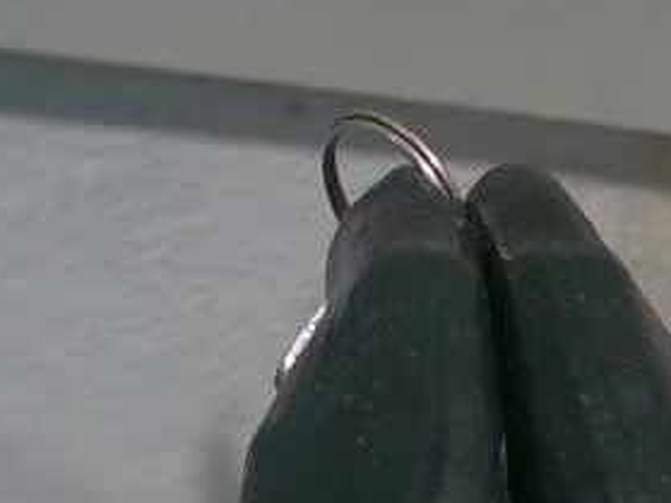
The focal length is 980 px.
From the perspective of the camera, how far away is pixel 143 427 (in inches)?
6.85

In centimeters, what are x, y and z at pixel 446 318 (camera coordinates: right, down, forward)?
(0.8, 0.5, 6.9)

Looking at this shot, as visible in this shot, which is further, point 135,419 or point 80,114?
point 135,419

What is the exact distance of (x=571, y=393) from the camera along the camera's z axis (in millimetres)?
64

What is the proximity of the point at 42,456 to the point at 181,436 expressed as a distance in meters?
0.028

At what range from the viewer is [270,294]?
15.2 centimetres

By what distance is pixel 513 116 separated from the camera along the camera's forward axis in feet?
0.413

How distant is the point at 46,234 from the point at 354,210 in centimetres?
7.3

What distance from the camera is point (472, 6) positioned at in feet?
0.385

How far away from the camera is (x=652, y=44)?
117 millimetres

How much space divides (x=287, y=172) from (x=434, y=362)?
3.01 inches

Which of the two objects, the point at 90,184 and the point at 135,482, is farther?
the point at 135,482

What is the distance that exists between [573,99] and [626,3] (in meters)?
0.014

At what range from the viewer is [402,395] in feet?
0.207

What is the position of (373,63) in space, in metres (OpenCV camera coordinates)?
(0.005, -0.024, 0.124)

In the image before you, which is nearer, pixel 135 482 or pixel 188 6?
pixel 188 6

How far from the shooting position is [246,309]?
155 millimetres
